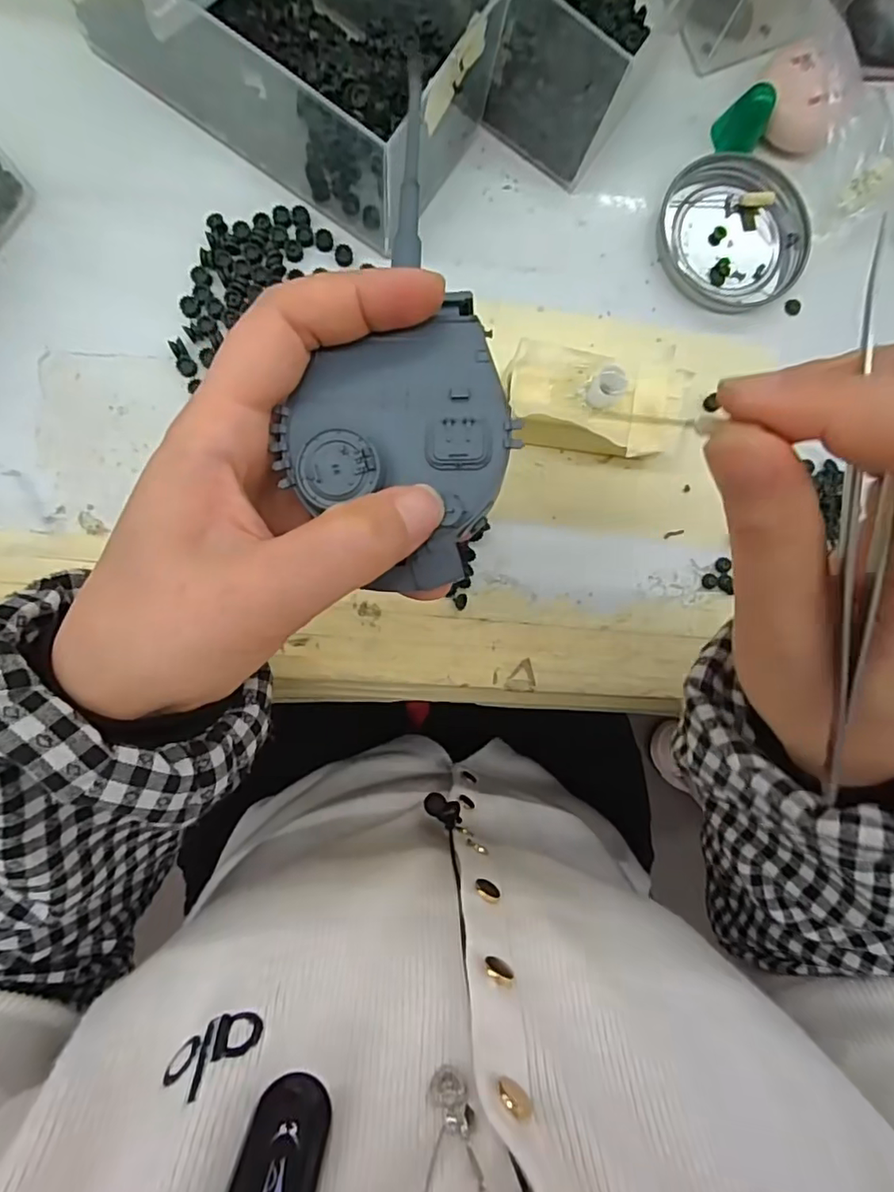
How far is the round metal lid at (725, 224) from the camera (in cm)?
29.4
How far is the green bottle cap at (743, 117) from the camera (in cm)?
28.6
